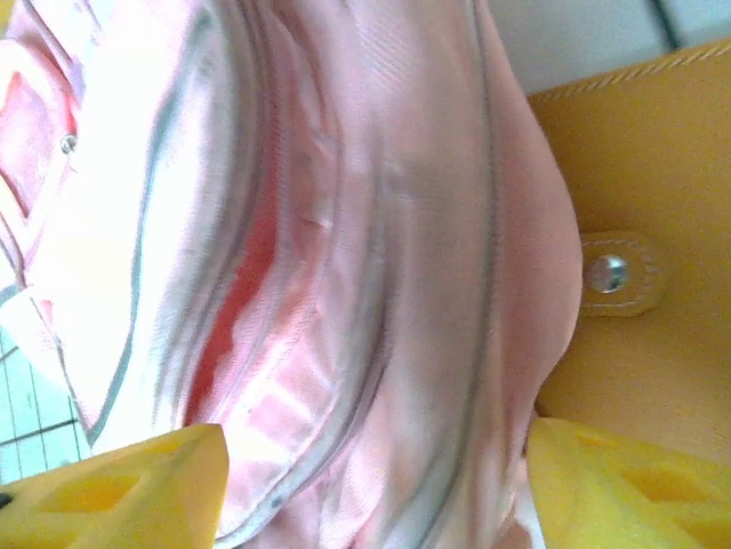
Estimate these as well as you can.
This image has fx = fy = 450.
Does the surface at (641, 254) sit beyond the 20 centimeters mark from the camera?

No

Measure the straight-line distance from the surface at (729, 304) to the surface at (641, 254). Give it in cm.

Approximately 2.1 centimeters

Depth estimate for the surface at (37, 237), please. Give it in cm.

Approximately 28.3 centimeters

Range to the surface at (608, 444)? Give it in cm.

Approximately 7.6 centimeters

Tell me how far it is between the surface at (37, 237) and the surface at (505, 262). Give it in cm.

Approximately 30.2 centimeters

Measure how much further back the surface at (629, 390) is relative to the surface at (197, 504). Give it in cm.

Approximately 3.8 centimeters

